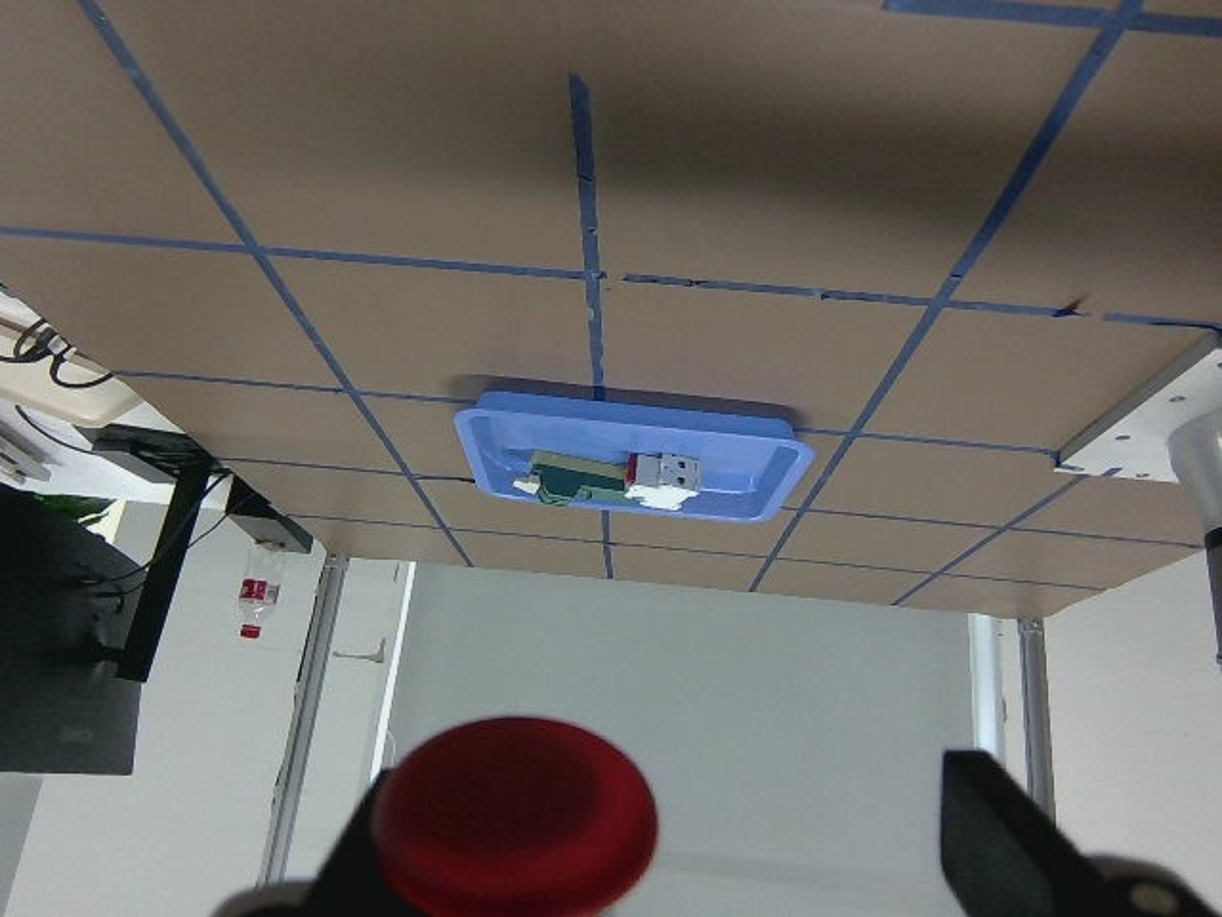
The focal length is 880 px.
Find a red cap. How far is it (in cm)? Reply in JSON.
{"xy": [516, 816], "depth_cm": 12.2}
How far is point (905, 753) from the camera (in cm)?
208.0
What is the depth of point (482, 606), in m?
2.332
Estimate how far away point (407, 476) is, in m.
1.079
